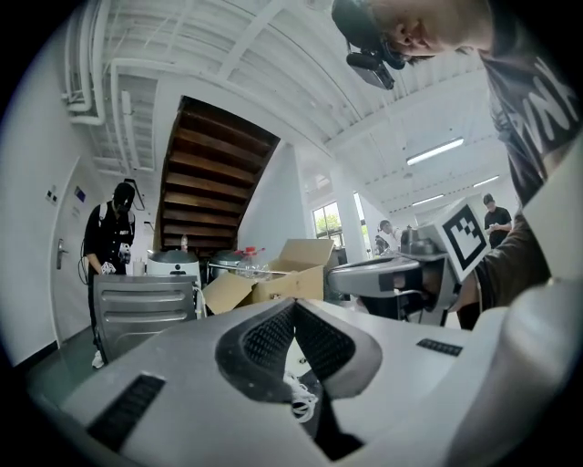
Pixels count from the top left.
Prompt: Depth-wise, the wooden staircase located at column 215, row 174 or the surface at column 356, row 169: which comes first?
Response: wooden staircase located at column 215, row 174

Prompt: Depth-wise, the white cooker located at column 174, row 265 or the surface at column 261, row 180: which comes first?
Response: white cooker located at column 174, row 265

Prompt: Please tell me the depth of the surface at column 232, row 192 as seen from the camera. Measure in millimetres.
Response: 1871

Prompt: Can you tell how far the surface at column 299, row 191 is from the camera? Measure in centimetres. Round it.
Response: 150

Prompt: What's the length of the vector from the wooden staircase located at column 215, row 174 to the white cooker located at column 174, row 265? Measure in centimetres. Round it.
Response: 125

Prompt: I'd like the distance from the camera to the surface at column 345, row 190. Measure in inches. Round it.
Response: 79

